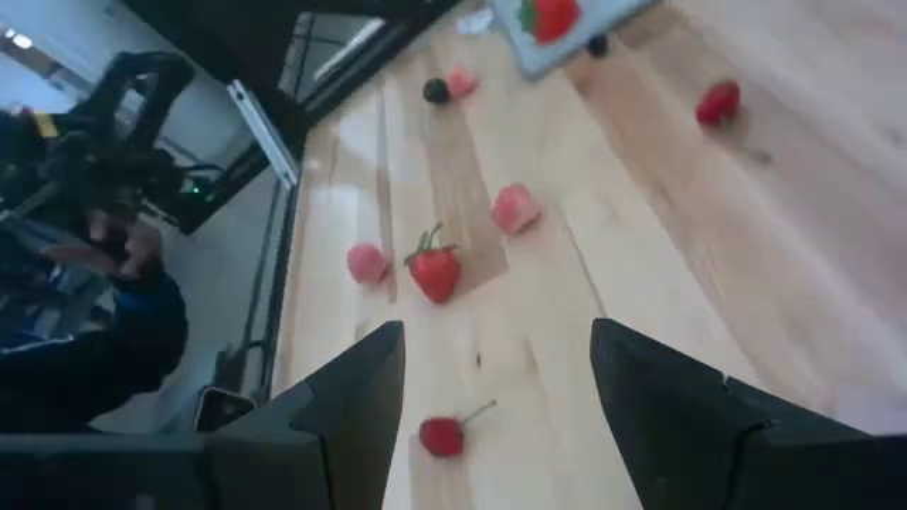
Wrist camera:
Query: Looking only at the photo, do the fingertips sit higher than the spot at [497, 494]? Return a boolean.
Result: true
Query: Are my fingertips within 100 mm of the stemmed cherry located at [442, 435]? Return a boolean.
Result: false
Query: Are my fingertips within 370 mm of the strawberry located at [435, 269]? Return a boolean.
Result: true
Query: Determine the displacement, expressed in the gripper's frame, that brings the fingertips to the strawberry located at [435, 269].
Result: 23 mm left, 55 mm down, 175 mm forward
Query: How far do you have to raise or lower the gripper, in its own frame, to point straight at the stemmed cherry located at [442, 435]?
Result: 116 mm down
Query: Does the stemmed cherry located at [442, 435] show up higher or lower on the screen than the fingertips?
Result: lower
